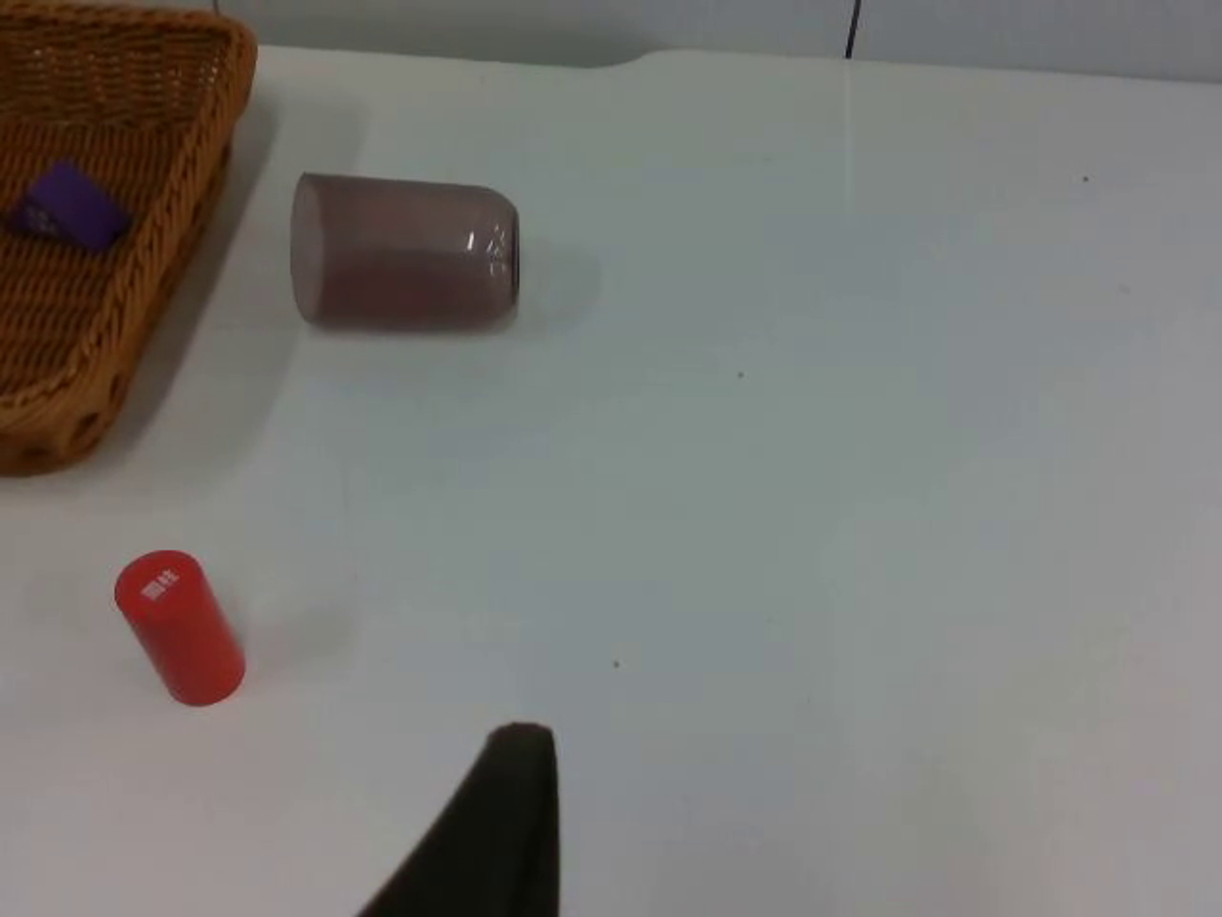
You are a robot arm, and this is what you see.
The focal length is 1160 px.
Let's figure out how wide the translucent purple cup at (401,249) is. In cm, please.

About 10.1 centimeters.

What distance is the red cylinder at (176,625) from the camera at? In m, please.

That's 0.386 meters.

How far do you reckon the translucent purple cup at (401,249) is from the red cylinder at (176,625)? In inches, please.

About 8.1 inches.

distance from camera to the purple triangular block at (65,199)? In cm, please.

56.9 centimeters, roughly.

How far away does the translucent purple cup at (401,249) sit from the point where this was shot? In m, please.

The camera is 0.515 meters from the translucent purple cup at (401,249).

